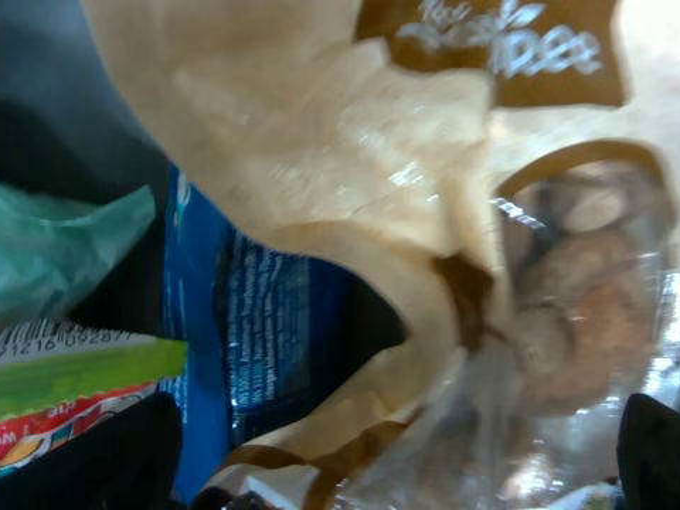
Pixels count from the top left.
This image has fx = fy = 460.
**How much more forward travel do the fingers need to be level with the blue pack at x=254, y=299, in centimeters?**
approximately 1.9 cm

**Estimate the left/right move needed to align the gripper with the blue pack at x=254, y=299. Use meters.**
left 0.031 m

